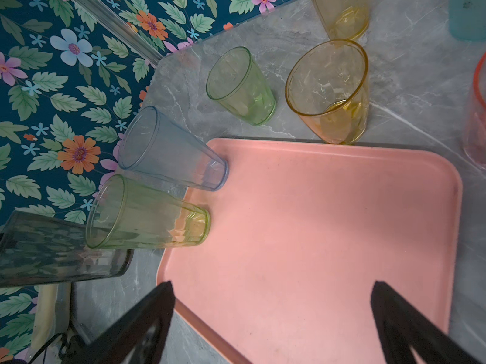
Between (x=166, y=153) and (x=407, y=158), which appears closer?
(x=407, y=158)

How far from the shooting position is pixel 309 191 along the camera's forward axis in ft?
0.849

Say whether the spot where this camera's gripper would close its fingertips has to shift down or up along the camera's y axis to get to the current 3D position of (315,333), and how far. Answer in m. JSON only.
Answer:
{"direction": "down", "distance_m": 0.103}

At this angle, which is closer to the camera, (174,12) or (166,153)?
(166,153)

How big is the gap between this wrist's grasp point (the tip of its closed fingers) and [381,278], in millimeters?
161

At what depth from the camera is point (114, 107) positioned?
0.722 meters

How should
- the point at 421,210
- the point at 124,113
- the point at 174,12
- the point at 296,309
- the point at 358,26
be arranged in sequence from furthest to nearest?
the point at 124,113 → the point at 174,12 → the point at 358,26 → the point at 296,309 → the point at 421,210

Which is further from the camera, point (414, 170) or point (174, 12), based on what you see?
point (174, 12)

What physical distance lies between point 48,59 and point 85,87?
8.5cm

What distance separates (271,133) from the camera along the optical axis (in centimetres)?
33.2

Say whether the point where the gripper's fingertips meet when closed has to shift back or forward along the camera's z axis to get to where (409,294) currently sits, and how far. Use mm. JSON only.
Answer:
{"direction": "forward", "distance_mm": 77}

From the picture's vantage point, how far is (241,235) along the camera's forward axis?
1.008 feet

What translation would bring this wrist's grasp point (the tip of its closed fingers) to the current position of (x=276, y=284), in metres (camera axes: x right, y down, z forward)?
(0.031, 0.072, 0.159)

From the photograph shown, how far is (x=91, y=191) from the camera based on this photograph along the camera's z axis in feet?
2.296

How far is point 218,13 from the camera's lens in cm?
52.7

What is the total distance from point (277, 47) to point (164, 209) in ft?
1.110

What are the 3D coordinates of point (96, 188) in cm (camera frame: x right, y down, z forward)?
(-44.8, 1.8, 70.9)

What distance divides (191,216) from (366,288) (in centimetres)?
24.4

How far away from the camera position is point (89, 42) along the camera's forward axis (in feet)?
2.162

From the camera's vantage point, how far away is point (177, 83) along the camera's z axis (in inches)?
23.38

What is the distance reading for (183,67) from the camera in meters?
0.603

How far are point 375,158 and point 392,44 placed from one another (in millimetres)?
158

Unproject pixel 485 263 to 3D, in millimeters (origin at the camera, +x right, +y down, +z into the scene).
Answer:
(203, 65, 146)

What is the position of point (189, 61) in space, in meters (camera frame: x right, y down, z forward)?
(-0.144, -0.320, 0.592)

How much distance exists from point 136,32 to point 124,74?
128 mm

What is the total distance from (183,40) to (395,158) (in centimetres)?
69.3

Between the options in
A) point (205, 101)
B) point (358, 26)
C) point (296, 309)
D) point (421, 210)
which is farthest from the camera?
point (205, 101)
